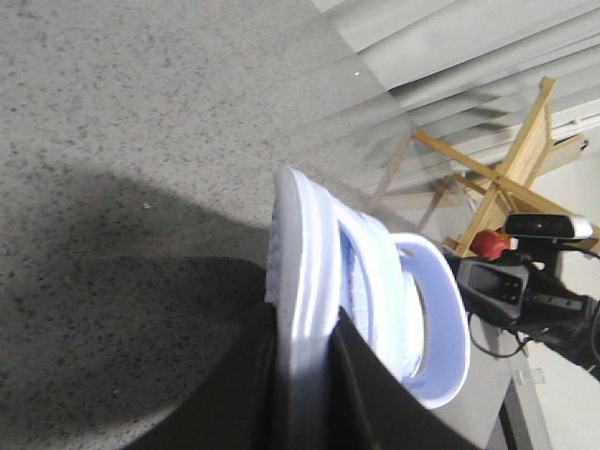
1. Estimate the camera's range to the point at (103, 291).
198 millimeters
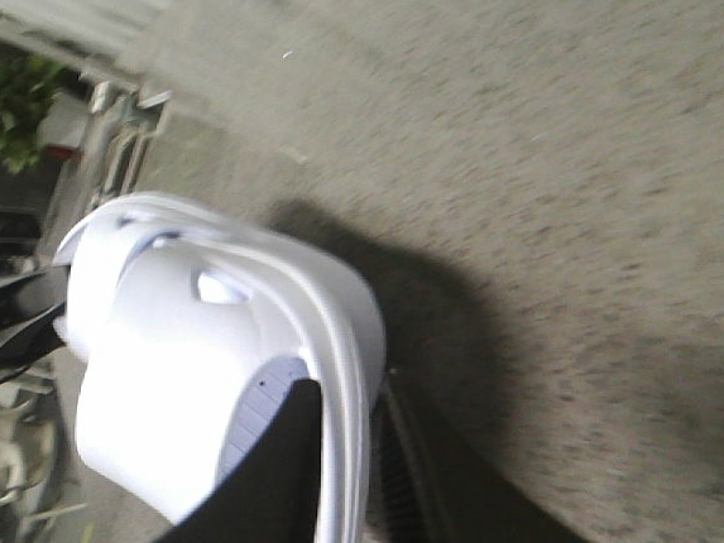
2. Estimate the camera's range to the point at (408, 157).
302 millimeters
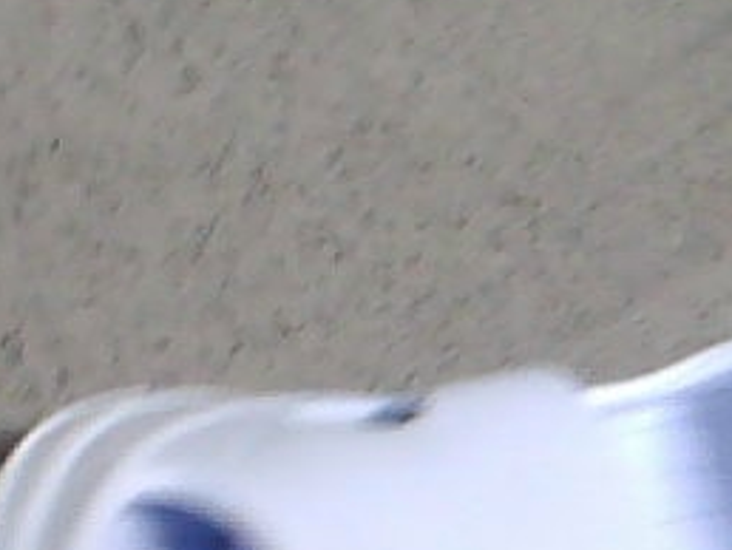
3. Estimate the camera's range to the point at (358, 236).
336 millimeters
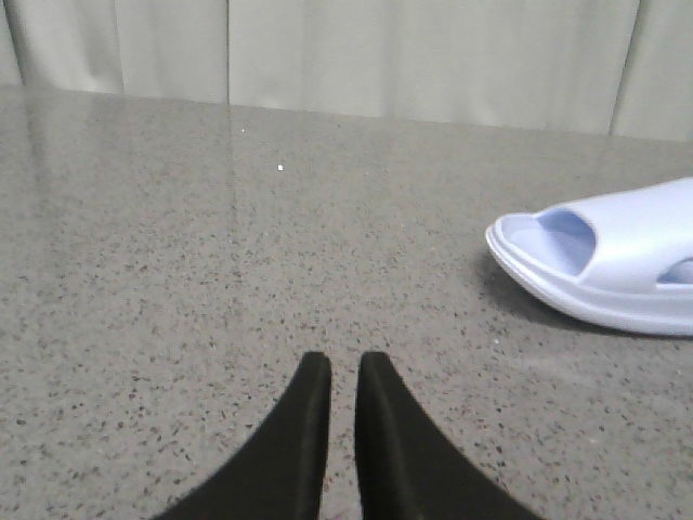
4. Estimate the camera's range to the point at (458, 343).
254 millimeters
